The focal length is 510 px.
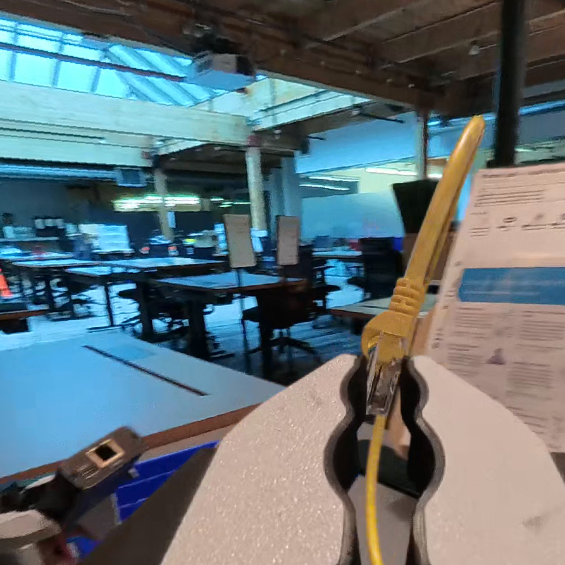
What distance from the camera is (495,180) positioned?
0.77 meters

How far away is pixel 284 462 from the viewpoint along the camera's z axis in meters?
0.09

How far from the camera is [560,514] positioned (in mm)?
68

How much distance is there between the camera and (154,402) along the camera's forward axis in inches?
48.84

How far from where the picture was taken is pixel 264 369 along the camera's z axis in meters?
4.09

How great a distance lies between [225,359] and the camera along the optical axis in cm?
471.5

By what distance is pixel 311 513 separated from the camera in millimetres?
76

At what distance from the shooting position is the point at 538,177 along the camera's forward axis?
2.359 feet

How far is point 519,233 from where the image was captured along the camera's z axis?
27.12 inches
